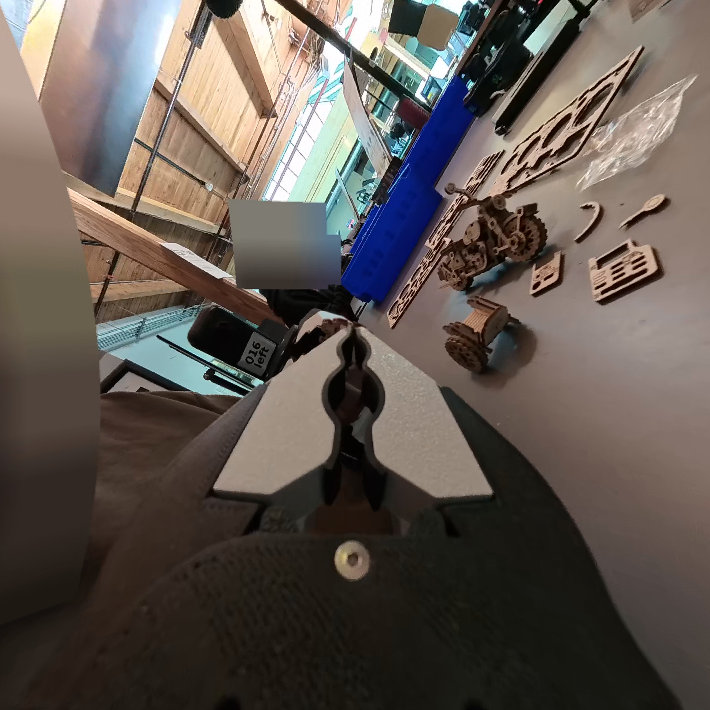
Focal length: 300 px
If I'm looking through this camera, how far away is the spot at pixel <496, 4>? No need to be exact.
It's 169 cm away.

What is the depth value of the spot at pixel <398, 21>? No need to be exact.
About 215 cm.

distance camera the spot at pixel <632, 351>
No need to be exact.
Around 14 cm.

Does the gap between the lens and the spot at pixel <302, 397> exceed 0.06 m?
yes

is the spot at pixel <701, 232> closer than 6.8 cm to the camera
no

